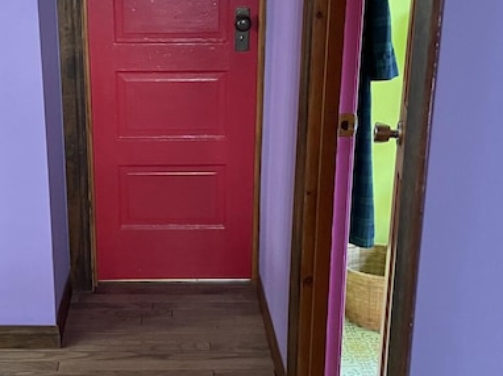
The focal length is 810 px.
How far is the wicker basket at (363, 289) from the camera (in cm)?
290.2
